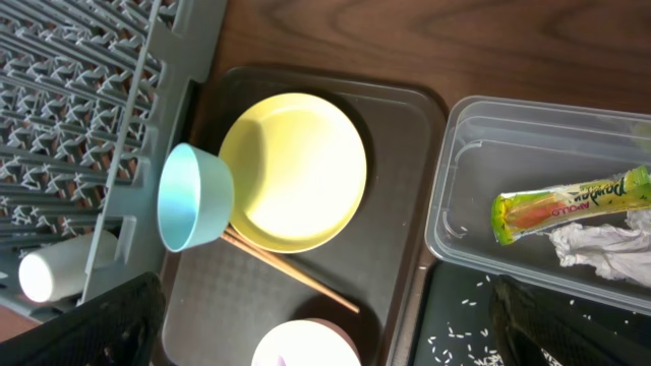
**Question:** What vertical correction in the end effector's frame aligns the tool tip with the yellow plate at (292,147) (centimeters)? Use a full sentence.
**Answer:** For the arm to point straight at the yellow plate at (292,147), its up/down shift in the end effector's frame is 5.9 centimeters down.

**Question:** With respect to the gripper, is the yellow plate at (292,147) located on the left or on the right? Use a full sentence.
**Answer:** To grasp the yellow plate at (292,147), the jaws have to slide left.

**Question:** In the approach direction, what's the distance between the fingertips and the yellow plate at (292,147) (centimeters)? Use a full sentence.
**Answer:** To be level with the yellow plate at (292,147), the gripper must still advance 31.1 centimeters.

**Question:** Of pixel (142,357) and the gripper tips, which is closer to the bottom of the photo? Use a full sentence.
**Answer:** Pixel (142,357) is nearer the bottom of the photo than the gripper tips.

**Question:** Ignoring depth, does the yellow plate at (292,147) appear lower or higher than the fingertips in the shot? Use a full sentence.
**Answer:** In the shot, the yellow plate at (292,147) appears higher than the fingertips.

